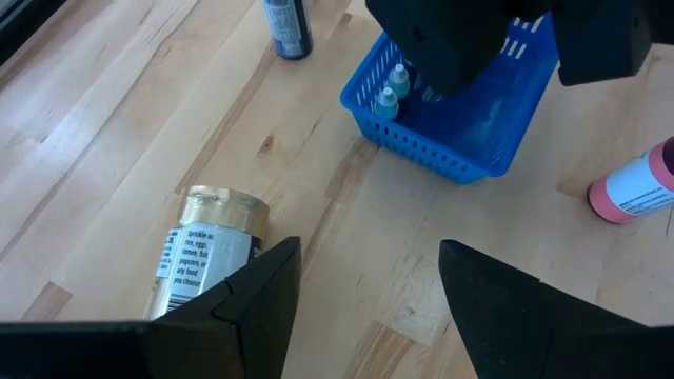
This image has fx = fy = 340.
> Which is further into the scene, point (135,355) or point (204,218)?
point (204,218)
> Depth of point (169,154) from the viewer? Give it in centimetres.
27.9 centimeters
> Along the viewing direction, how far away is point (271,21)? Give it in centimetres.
27.1 centimeters
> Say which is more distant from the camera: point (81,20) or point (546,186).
point (81,20)
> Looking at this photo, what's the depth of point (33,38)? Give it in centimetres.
33.1 centimeters
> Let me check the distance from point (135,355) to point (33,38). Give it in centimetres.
44.0 centimeters
